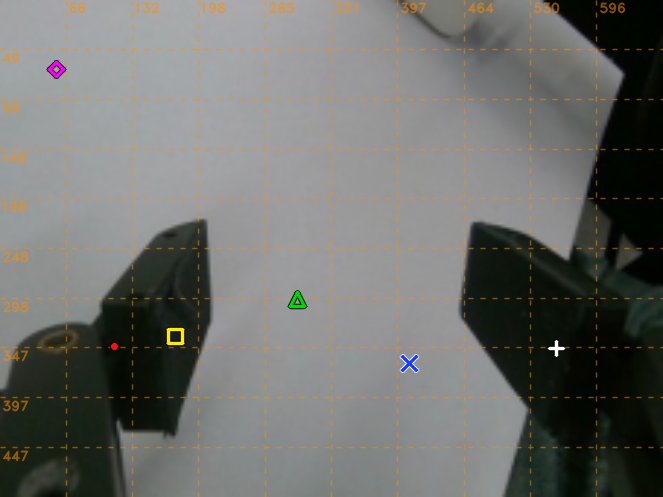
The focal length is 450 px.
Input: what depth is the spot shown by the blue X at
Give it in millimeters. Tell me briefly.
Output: It's roughly 204 mm from the lens.
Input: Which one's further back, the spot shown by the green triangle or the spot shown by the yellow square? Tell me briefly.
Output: Probably the spot shown by the green triangle.
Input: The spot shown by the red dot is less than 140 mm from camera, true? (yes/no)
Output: yes
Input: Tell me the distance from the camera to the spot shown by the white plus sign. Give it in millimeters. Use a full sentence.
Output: The spot shown by the white plus sign sits about 82 mm away.
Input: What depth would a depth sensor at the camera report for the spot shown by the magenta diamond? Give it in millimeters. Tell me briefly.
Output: I'd say 185 mm.
